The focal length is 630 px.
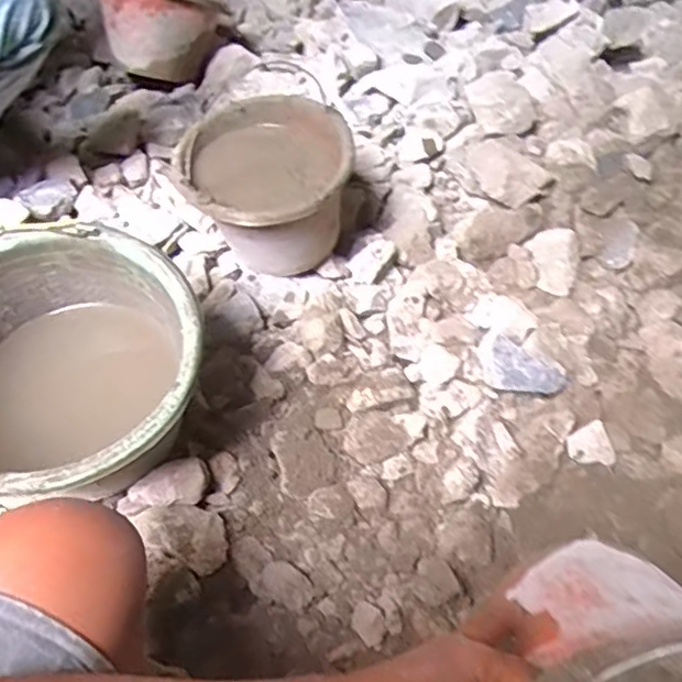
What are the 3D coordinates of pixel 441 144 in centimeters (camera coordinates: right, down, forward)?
(17.6, -34.3, 110.3)

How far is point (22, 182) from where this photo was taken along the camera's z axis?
1016 millimetres

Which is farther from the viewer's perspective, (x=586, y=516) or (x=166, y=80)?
(x=166, y=80)

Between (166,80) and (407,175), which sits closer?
(407,175)

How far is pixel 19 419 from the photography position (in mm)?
757

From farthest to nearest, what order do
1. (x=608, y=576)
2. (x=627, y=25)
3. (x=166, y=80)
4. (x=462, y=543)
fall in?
(x=627, y=25), (x=166, y=80), (x=462, y=543), (x=608, y=576)

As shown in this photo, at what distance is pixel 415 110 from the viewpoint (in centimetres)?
116.3

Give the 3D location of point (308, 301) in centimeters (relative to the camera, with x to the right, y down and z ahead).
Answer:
(-4.4, -5.3, 86.1)

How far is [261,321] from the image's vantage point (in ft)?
2.82

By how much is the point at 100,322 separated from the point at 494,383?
0.48 meters

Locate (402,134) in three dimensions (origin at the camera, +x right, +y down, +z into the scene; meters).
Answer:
(0.112, -0.379, 1.157)

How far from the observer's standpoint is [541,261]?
0.92 m

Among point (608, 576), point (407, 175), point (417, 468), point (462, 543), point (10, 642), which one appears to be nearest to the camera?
point (10, 642)

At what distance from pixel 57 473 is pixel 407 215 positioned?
2.087 ft

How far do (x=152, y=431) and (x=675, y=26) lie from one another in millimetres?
1503

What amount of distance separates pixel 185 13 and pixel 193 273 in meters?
0.59

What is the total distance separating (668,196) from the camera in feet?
3.49

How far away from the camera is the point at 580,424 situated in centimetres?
74.3

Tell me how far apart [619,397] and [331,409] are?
1.201 ft

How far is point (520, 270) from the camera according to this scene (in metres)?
0.91

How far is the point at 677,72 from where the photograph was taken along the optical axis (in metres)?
1.34

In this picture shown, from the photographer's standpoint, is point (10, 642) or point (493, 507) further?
point (493, 507)

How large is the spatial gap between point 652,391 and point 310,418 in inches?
16.82
